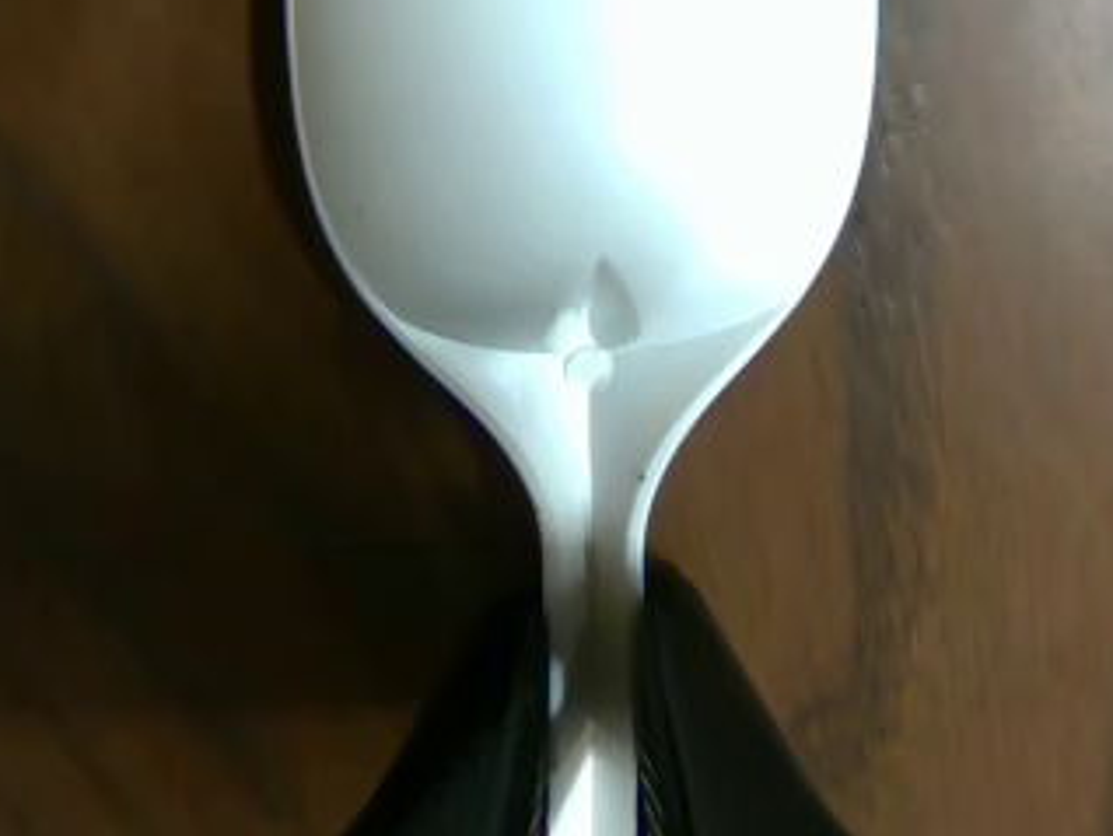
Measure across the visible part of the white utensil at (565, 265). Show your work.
Physical size ~ 3.2 cm
Endpoints: (344, 265), (817, 265)
Size in the image = 817 - 344 = 473 px
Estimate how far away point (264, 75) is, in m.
0.075
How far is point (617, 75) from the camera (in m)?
0.070
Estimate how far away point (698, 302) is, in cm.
7.8
